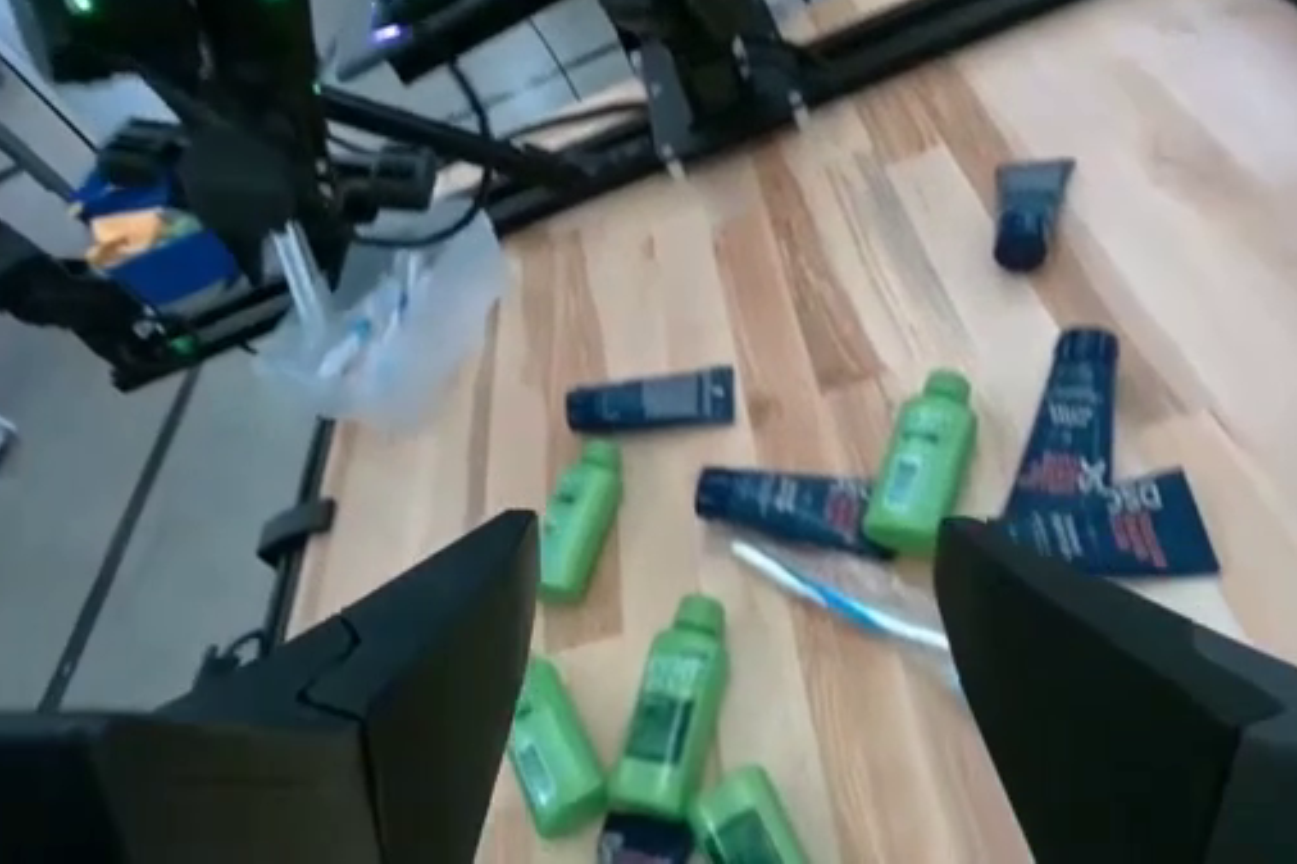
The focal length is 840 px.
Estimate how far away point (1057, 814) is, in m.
0.080
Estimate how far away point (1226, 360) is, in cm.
40.0
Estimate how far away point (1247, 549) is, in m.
0.344
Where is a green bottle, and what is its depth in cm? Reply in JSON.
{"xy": [667, 737], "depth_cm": 36.4}
